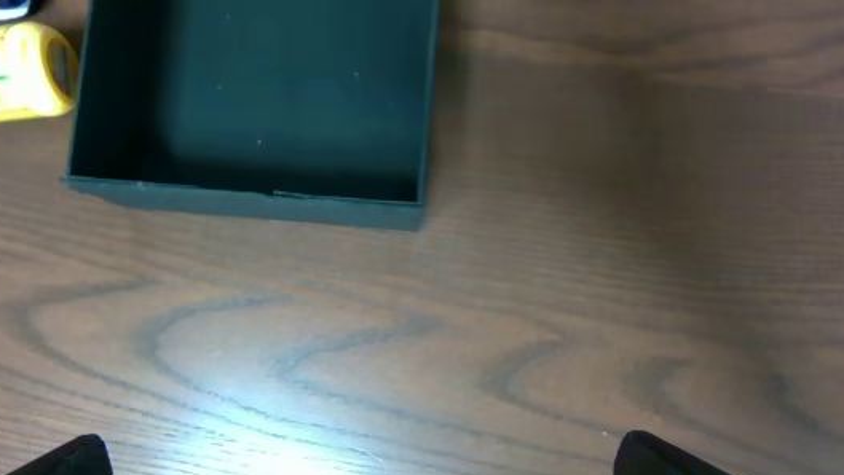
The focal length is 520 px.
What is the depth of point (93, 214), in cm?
36.1
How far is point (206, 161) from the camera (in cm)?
35.6
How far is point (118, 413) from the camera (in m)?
0.353
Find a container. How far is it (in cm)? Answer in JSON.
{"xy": [254, 110], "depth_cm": 35.6}
